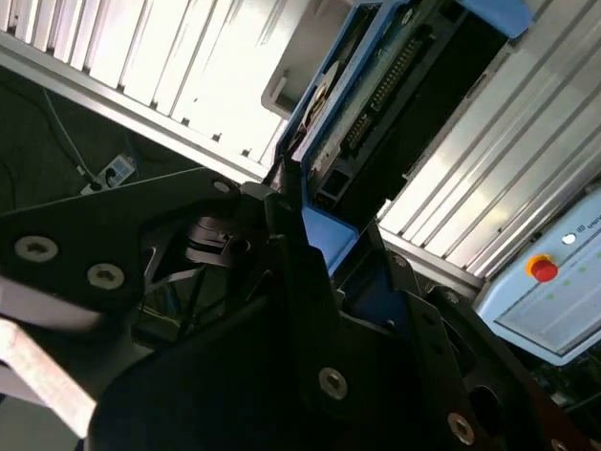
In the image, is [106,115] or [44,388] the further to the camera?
[106,115]

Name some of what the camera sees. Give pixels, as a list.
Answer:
- disk [320, 95]

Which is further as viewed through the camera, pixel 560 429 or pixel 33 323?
pixel 560 429

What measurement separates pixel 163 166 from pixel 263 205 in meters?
1.328

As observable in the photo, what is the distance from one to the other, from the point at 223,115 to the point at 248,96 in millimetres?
38

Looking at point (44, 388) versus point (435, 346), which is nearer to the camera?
point (44, 388)

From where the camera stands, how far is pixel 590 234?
0.487 meters

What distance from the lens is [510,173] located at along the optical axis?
0.488 metres

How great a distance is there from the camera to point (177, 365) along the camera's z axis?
0.202 ft

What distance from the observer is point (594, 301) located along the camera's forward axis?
1.819 ft

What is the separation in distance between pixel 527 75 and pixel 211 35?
35.7 cm

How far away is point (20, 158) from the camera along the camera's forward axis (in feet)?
4.326

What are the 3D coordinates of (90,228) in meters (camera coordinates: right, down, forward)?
(-0.041, 0.001, 0.074)

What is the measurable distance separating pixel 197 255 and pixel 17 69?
18.16 inches

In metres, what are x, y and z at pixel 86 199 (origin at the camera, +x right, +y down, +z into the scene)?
(-0.046, -0.006, 0.080)

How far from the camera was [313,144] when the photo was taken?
151mm

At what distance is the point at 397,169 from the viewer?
11.8cm

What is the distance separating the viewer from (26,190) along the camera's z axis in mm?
1374
